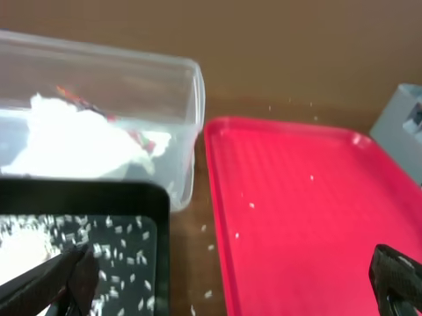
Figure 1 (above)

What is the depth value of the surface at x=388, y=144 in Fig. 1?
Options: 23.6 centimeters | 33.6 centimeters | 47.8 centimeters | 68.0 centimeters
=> 47.8 centimeters
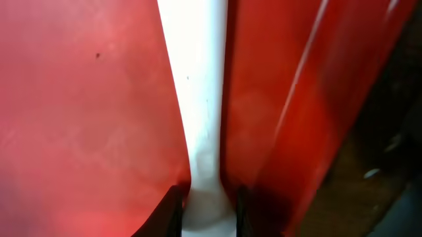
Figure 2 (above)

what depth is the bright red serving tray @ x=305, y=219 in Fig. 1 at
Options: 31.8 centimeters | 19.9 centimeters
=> 31.8 centimeters
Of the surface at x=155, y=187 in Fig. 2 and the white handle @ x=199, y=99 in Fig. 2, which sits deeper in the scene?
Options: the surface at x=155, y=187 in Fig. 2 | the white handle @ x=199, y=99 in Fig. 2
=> the surface at x=155, y=187 in Fig. 2
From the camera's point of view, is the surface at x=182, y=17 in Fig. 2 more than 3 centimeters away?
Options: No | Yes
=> Yes
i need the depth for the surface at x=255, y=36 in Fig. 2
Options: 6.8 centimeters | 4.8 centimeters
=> 6.8 centimeters
